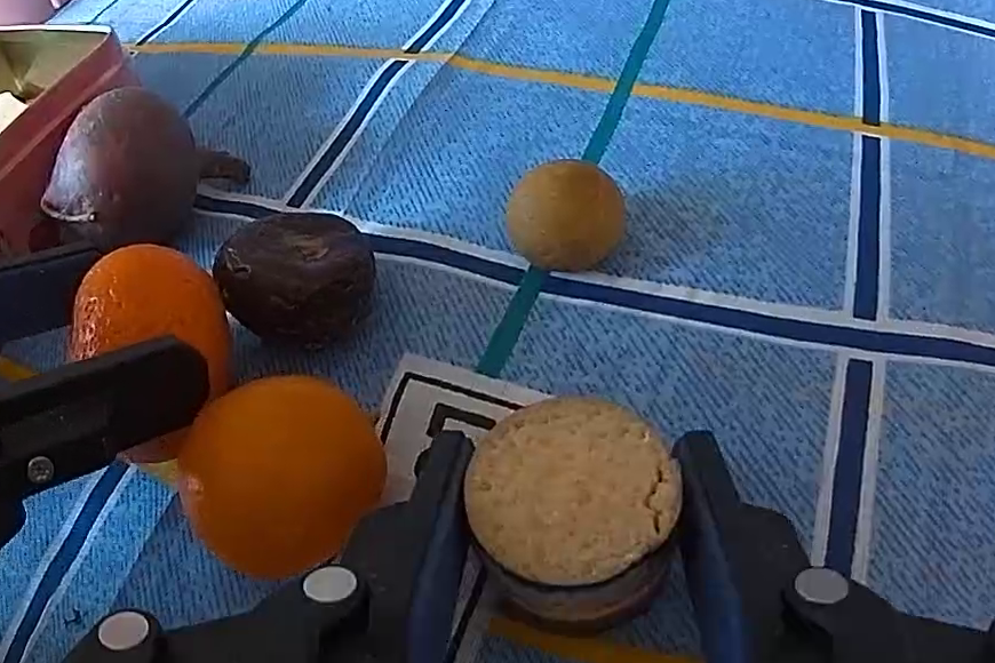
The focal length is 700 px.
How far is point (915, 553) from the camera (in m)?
0.112
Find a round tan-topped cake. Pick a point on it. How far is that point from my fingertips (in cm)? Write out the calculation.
Where the fingertips would meet: at (573, 462), depth ≈ 12.9 cm
Round tan-topped cake: at (574, 493), depth ≈ 10.0 cm
Forward = object depth - fingertip depth = 10.0 - 12.9 = -2.9 cm
Right of the fingertips ≈ 0.0 cm
Down from the fingertips ≈ -0.4 cm
Straight-line distance = sqrt(forward^2 + right^2 + down^2) = sqrt((-2.9)^2 + 0.0^2 + (-0.4)^2) = 2.9 cm
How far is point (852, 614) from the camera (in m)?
0.069
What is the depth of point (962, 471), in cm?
12.1
